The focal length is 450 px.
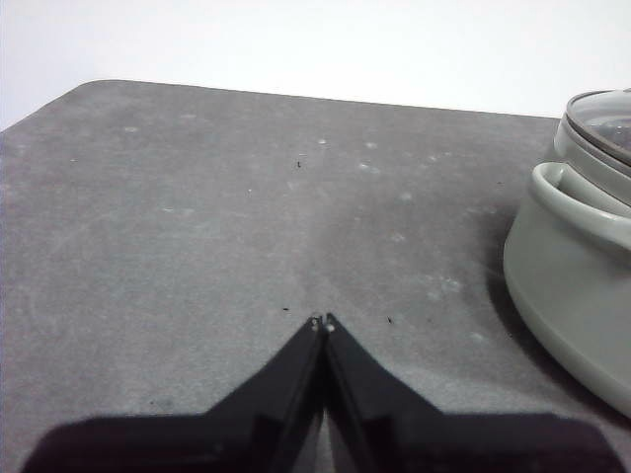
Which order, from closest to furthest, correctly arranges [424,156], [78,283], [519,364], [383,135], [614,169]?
1. [614,169]
2. [519,364]
3. [78,283]
4. [424,156]
5. [383,135]

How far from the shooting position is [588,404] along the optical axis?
264mm

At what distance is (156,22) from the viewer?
68.0 centimetres

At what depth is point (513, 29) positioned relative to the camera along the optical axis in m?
0.699

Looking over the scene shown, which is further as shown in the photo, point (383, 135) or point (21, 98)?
point (21, 98)

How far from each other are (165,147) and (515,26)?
56.1 centimetres

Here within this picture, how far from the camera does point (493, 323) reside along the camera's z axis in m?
0.317

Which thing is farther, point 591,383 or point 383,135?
point 383,135

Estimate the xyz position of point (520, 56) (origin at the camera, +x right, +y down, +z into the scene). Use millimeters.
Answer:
(332, -291, 725)

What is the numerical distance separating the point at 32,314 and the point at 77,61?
55.8 centimetres

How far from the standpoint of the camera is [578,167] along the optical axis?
245 millimetres

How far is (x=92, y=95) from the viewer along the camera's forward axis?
2.167 feet

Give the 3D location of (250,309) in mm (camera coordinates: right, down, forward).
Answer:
(-45, 50, 310)

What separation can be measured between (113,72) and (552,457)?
0.801 meters

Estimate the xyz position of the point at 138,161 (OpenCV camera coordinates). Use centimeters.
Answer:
(-19.0, -8.1, 48.6)

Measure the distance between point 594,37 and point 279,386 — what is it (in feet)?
2.750

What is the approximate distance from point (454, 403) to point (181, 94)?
61.4 cm

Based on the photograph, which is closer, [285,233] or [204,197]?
[285,233]

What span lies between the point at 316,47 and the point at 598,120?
493 mm

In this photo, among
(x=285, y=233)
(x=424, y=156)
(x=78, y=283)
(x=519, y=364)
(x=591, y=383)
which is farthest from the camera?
(x=424, y=156)

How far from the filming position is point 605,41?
71.0 centimetres

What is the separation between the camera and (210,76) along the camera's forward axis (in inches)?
28.67

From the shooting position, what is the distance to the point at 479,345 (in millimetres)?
298
